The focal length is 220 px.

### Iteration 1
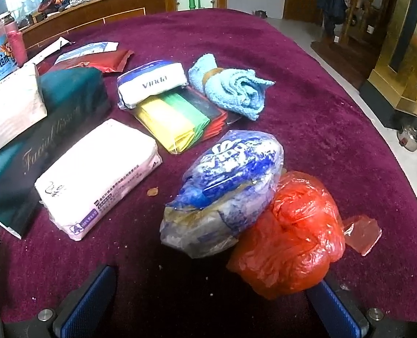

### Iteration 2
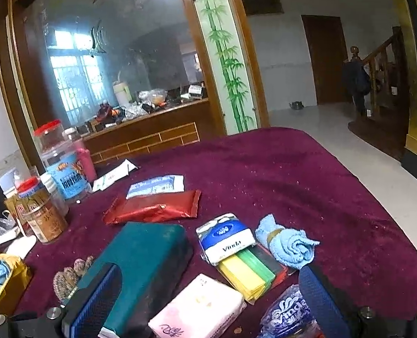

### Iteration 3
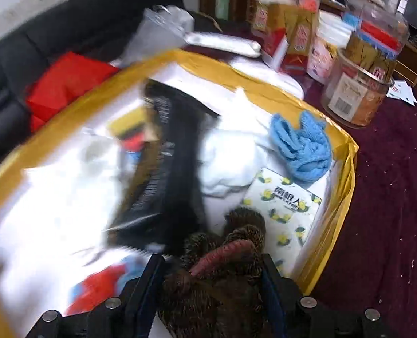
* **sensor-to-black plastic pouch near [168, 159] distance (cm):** 14.8
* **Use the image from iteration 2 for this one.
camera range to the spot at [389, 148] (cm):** 181.4
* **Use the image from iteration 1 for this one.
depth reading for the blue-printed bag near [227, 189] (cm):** 10.1
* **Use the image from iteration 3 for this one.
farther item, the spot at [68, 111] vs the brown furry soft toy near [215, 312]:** spot at [68, 111]
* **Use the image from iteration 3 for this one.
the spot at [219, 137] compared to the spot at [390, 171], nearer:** spot at [219, 137]
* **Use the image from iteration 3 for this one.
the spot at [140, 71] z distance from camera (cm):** 21.4
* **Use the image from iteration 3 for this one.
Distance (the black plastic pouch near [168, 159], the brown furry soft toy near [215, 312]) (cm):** 9.9
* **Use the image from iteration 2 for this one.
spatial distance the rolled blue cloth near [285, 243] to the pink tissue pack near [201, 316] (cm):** 10.3
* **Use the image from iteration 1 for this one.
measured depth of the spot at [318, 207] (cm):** 8.8
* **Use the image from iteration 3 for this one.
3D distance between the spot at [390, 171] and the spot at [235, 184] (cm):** 20.8
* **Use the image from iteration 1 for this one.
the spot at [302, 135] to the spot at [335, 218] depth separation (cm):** 8.5
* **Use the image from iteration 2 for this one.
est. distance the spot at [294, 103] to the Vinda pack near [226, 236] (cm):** 449.7
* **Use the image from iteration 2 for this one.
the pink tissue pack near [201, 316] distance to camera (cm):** 15.9
